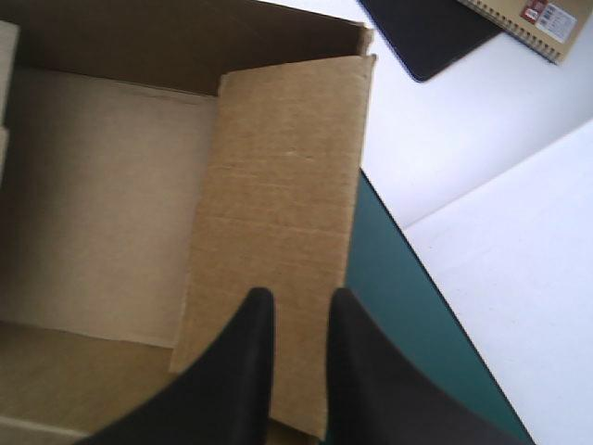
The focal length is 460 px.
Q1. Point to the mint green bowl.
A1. no mint green bowl in this image

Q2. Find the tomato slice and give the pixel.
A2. tomato slice not visible

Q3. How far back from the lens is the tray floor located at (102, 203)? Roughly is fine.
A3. 0.31 m

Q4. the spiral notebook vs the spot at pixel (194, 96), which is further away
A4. the spiral notebook

